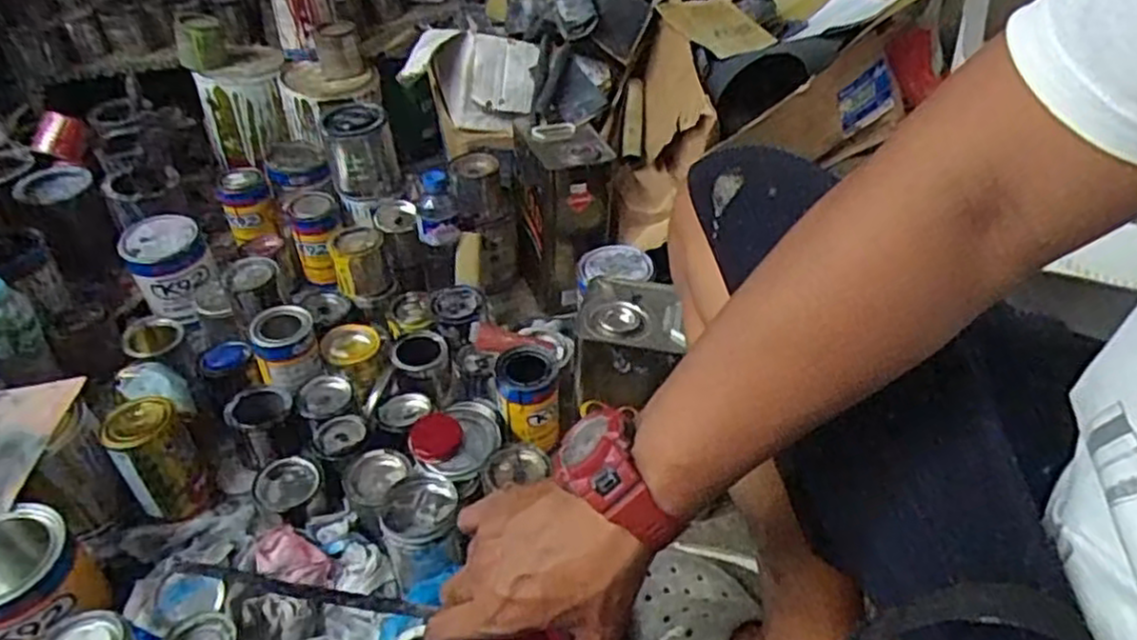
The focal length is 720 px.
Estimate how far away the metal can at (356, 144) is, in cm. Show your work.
Edges: (348, 103), (372, 198)
True size ≈ 14.7 cm
Size in the image = √((372 - 348)² + (198 - 103)²) = 98 px
Depth = focal length × true size / size in the image = 720 × 14.7 / 98 = 108.0 cm
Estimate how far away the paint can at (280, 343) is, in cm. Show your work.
Edges: (290, 305), (291, 392)
True size ≈ 10.8 cm
Size in the image = √((291 - 290)² + (392 - 305)²) = 87 px
Depth = focal length × true size / size in the image = 720 × 10.8 / 87 = 89.4 cm
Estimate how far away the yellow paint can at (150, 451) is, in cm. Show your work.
Edges: (125, 402), (192, 517)
True size ≈ 14.4 cm
Size in the image = √((192 - 125)² + (517 - 402)²) = 133 px
Depth = focal length × true size / size in the image = 720 × 14.4 / 133 = 78.0 cm
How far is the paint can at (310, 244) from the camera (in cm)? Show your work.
Edges: (313, 191), (313, 284)
True size ≈ 14.3 cm
Size in the image = 284 - 191 = 93 px
Depth = focal length × true size / size in the image = 720 × 14.3 / 93 = 110.7 cm
